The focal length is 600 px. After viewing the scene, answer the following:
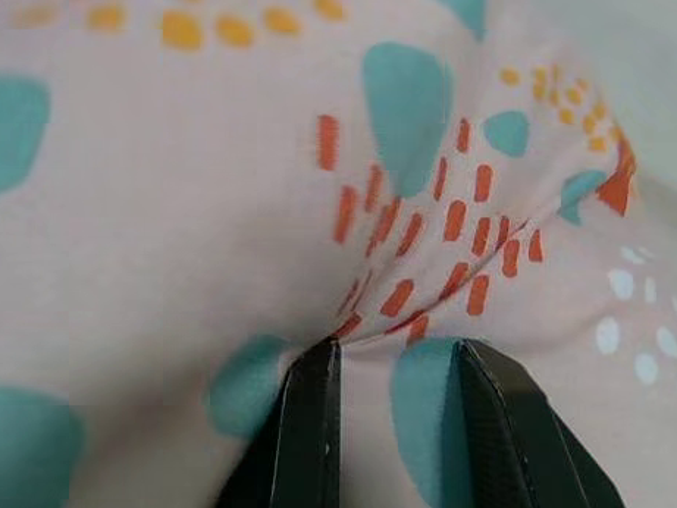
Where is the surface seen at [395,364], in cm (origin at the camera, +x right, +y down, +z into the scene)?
(1.0, 2.0, 10.5)

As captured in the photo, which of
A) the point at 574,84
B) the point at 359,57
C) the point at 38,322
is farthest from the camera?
the point at 574,84

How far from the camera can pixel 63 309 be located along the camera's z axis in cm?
6.1

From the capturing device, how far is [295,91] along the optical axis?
0.078m

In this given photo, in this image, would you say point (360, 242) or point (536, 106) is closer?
point (360, 242)

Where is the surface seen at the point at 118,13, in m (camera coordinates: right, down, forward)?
(-0.028, -0.030, 0.077)

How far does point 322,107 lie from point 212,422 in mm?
42

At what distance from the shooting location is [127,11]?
0.078 m

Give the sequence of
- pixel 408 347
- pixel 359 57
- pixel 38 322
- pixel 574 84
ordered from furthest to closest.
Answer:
pixel 574 84 → pixel 408 347 → pixel 359 57 → pixel 38 322

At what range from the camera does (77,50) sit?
7.2 centimetres

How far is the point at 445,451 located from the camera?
0.324ft

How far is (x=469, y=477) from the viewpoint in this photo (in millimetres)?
97

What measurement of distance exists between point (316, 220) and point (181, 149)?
1.9cm

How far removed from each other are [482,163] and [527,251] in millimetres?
23

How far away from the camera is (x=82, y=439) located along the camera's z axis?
0.061 meters

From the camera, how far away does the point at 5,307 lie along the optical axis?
60 mm

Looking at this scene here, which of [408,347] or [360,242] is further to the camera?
[408,347]

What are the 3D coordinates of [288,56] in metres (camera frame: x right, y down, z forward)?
(-0.007, -0.026, 0.080)

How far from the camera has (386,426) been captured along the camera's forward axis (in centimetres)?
9.9

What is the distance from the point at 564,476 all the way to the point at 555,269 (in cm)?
6.0

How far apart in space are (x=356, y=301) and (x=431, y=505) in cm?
3.5

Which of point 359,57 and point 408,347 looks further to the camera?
point 408,347

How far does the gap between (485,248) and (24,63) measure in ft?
0.267
